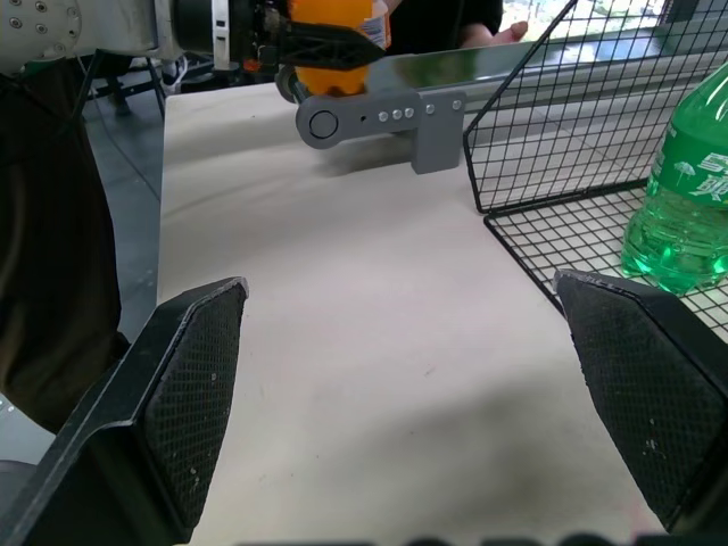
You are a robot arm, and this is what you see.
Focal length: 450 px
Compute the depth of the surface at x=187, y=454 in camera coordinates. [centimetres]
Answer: ~6.8 centimetres.
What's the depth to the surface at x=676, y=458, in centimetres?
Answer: ~6.5 centimetres.
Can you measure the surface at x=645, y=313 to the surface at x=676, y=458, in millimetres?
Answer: ~22 millimetres.
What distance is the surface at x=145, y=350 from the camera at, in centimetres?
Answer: ~6.6 centimetres.
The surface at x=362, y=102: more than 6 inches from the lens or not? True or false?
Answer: True.
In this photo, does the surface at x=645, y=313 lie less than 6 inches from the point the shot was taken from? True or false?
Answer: True.
